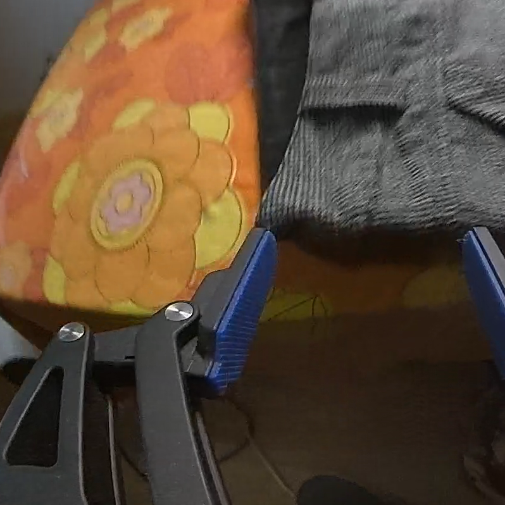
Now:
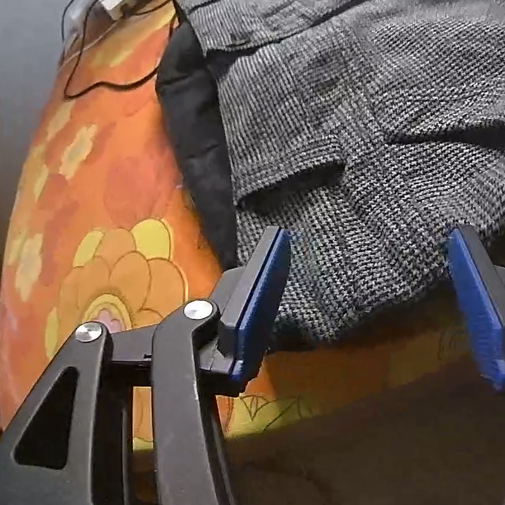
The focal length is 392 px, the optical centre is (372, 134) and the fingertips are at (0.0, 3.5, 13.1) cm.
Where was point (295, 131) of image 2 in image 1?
[372, 68]
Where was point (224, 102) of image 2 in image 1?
[316, 21]
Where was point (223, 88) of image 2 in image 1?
[319, 9]
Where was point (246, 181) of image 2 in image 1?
[316, 94]
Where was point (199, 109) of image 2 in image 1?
[289, 23]
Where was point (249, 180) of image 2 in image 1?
[318, 94]
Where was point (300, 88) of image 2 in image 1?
[389, 35]
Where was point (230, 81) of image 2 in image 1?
[328, 6]
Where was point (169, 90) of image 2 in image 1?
out of view
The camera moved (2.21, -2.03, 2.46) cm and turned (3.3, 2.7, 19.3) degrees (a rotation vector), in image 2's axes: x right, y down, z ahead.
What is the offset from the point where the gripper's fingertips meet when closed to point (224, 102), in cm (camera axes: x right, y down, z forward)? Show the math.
Match in image 1: (316, 21)
Lens distortion: too large to triangulate
Depth ≈ 20.5 cm
Right of the camera ≈ -8.2 cm
Down from the camera ≈ -1.8 cm
From the fingertips = (right, down, depth) - fingertips = (-8.2, -1.8, 20.5) - (0.0, 3.5, 13.1) = (-8.2, -5.3, 7.4) cm
Would closing now pinch that exact spot? no
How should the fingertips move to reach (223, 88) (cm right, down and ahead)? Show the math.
Match in image 1: (319, 9)
Lens distortion: too large to triangulate
Depth ≈ 21.3 cm
Right of the camera ≈ -8.6 cm
Down from the camera ≈ -2.7 cm
From the fingertips = (right, down, depth) - fingertips = (-8.6, -2.7, 21.3) - (0.0, 3.5, 13.1) = (-8.6, -6.2, 8.2) cm
Would closing now pinch that exact spot? no
